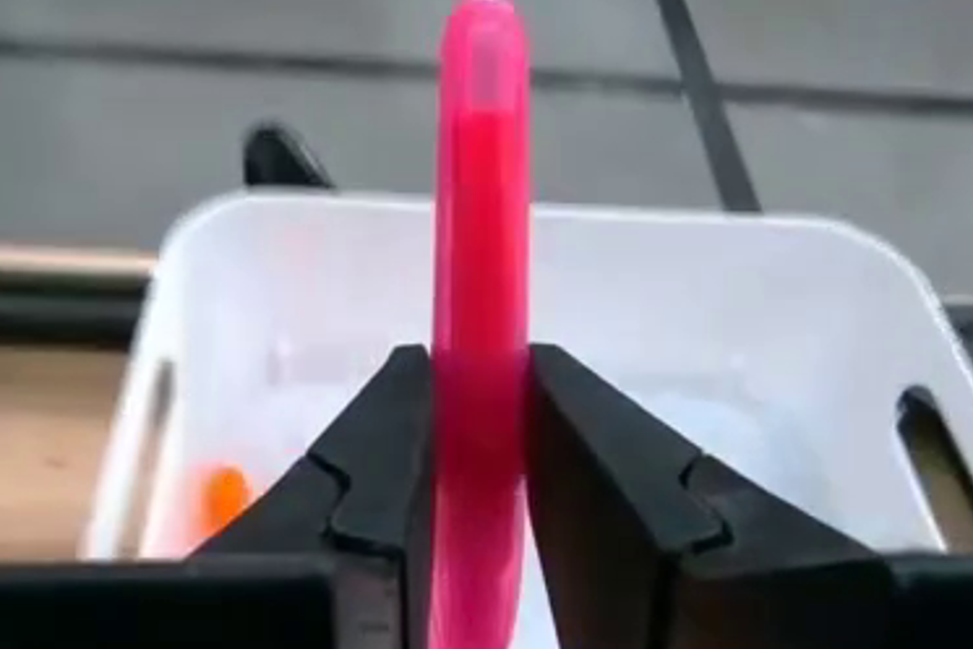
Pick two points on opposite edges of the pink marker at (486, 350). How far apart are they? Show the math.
Real size ≈ 1.2 cm
Edge pixels: (431, 350), (528, 350)
Size in pixels = 528 - 431 = 97 px
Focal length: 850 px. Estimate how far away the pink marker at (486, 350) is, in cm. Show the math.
Depth = focal length * real size / size in pixels = 850 * 1.2 / 97 = 10.5 cm
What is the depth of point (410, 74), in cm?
194.1
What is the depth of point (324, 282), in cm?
23.9
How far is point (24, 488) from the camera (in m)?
0.249
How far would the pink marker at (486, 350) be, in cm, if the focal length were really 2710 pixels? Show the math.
Depth = focal length * real size / size in pixels = 2710 * 1.2 / 97 = 33.5 cm
